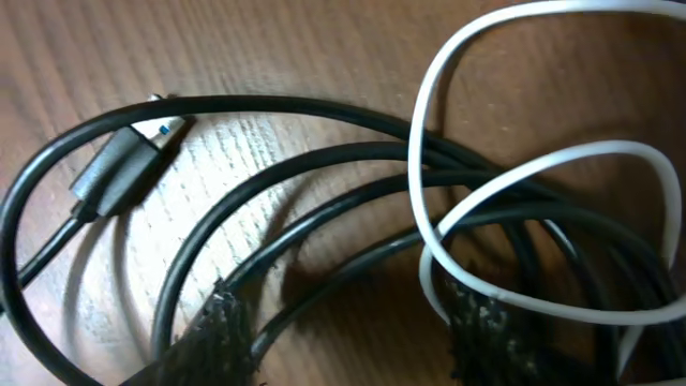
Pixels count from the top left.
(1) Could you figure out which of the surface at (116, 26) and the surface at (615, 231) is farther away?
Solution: The surface at (116, 26)
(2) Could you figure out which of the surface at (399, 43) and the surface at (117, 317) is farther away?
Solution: The surface at (117, 317)
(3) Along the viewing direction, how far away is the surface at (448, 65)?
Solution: 9.5 centimetres
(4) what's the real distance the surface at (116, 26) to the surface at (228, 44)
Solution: 3.7 centimetres
